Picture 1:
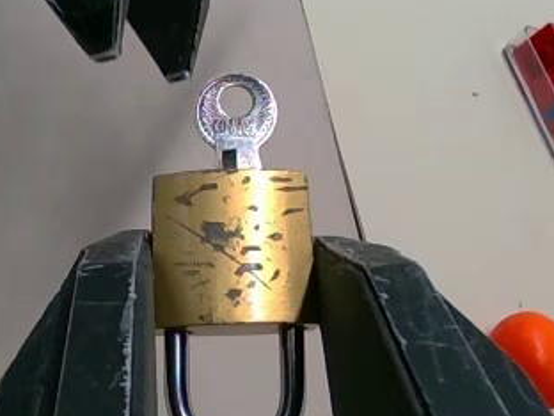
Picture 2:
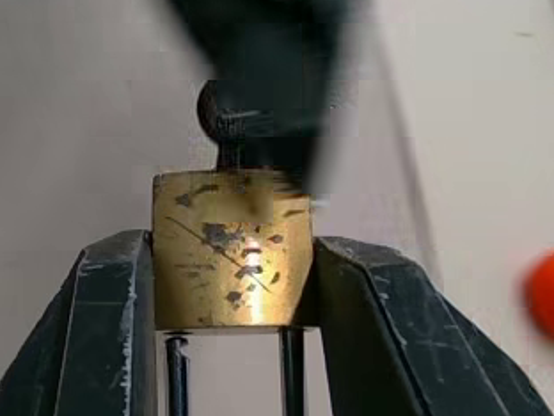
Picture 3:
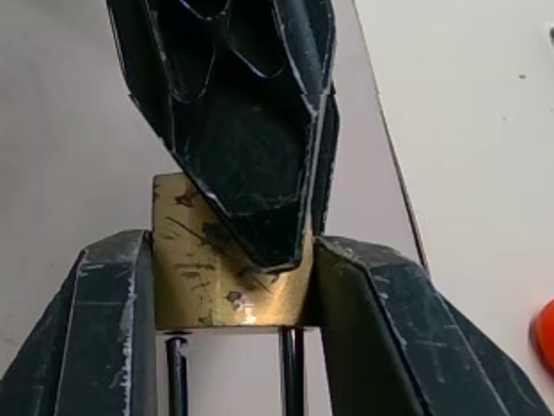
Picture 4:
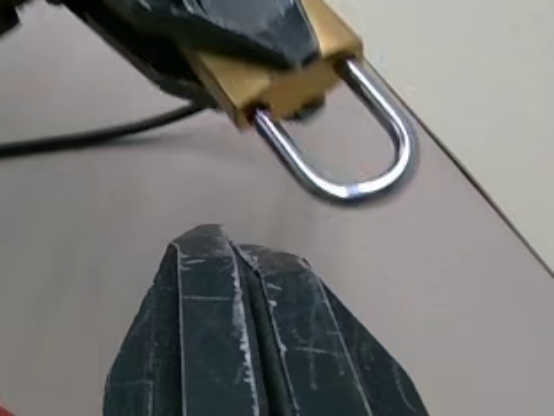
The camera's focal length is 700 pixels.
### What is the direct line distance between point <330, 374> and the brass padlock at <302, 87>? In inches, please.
2.1 inches.

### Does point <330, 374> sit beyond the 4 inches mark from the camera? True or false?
False.

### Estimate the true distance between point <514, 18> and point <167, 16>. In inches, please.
14.0 inches.

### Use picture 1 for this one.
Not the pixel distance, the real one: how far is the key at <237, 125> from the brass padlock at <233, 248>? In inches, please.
1.0 inches.

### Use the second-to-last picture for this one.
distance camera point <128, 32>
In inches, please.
3.6 inches.

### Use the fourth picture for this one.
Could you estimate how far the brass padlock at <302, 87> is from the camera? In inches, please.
4.3 inches.

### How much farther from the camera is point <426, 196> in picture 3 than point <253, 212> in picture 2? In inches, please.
9.4 inches.

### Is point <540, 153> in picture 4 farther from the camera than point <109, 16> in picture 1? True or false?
True.

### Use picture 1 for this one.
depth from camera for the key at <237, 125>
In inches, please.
4.5 inches.

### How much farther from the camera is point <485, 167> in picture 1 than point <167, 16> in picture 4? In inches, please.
11.8 inches.

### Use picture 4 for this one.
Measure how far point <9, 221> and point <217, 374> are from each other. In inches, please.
8.5 inches.

